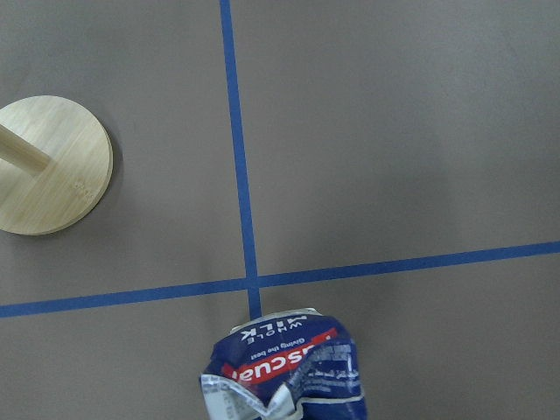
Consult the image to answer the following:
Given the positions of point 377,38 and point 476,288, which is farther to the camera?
point 377,38

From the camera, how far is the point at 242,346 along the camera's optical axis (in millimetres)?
205

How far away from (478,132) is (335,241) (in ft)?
0.57

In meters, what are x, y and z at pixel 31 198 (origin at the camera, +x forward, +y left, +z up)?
(0.350, 0.215, 0.012)

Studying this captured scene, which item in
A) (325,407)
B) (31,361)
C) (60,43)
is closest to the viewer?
(325,407)

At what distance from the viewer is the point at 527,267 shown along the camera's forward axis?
0.36 metres

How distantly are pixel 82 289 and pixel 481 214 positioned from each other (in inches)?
14.09

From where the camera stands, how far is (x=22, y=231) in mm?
345

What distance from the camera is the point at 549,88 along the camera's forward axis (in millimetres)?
396

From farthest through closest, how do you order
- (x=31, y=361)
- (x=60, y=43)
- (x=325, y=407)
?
(x=60, y=43), (x=31, y=361), (x=325, y=407)

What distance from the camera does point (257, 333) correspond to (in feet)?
0.70

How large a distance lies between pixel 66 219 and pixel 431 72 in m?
0.36

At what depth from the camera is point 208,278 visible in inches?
13.87

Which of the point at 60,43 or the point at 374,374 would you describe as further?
the point at 60,43

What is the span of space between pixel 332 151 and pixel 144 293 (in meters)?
0.21

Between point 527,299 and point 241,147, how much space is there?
0.29 m

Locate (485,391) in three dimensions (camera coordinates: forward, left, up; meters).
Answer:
(0.338, -0.171, -0.149)

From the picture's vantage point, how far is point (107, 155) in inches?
14.17

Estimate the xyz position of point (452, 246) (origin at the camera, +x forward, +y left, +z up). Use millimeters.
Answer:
(362, -153, -30)

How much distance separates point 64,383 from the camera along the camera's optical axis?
33.3 centimetres

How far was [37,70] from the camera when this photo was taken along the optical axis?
389mm

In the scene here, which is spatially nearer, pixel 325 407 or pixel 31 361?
pixel 325 407

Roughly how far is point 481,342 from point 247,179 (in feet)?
0.81
